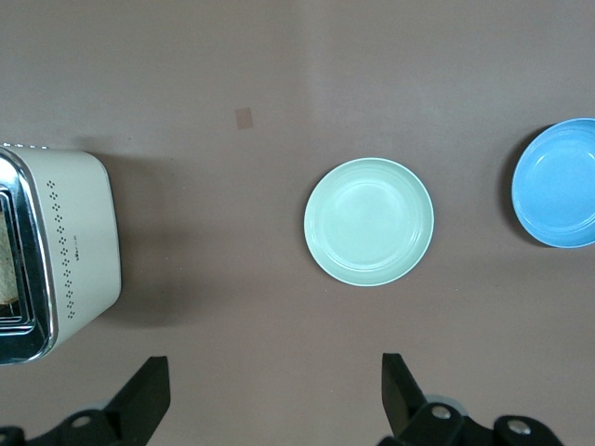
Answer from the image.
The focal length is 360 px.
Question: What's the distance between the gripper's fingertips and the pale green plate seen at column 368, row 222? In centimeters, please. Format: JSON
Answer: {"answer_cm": 42.2}

